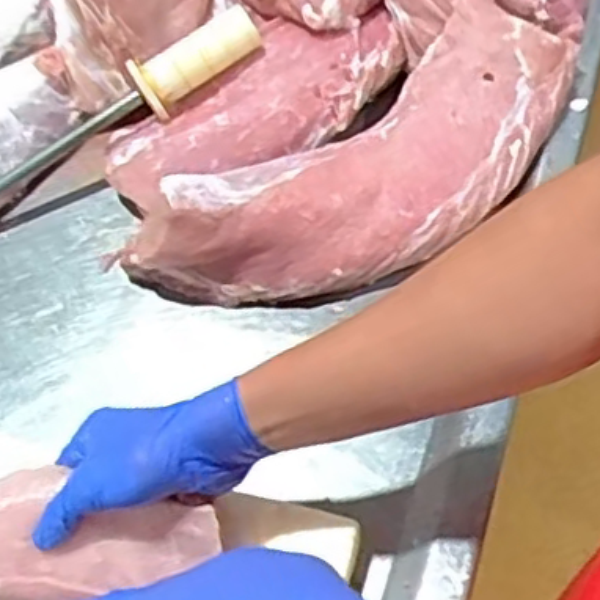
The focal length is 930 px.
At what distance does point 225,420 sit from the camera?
494mm

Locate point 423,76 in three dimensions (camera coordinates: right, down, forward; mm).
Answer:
(97, -175, 737)

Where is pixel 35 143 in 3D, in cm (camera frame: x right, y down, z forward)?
(-21.8, -12.8, 78.5)

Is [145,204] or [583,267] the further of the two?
[145,204]

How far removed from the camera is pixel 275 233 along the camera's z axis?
657 mm

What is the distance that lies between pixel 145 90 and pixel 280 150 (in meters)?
0.115

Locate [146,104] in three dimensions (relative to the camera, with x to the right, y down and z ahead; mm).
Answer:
(-121, -155, 755)

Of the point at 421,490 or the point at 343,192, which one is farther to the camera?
the point at 343,192

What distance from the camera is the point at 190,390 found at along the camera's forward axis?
681 millimetres

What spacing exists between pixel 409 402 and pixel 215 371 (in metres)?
0.245

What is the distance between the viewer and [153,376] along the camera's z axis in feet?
2.241

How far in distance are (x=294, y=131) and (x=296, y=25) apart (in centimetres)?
8.8

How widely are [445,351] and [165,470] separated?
164 millimetres

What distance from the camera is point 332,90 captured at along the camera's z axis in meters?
0.741

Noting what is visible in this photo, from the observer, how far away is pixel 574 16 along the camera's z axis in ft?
2.530

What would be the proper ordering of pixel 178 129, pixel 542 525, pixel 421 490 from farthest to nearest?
1. pixel 542 525
2. pixel 178 129
3. pixel 421 490

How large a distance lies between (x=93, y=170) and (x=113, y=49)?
0.328 feet

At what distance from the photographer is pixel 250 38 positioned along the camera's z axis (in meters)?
0.743

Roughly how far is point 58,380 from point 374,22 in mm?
375

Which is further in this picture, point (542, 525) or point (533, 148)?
point (542, 525)

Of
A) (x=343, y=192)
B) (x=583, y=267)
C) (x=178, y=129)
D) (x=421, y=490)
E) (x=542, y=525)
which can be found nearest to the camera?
(x=583, y=267)

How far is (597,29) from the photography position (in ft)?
2.590

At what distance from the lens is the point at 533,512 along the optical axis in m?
1.379
